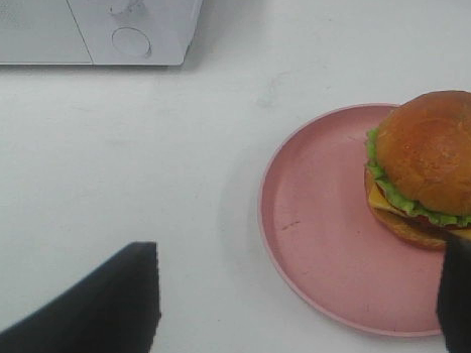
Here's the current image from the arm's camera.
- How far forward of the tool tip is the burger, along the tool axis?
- 20.8 cm
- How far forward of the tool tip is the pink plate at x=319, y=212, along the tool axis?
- 26.8 cm
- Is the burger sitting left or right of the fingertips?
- Right
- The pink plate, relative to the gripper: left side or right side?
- Right
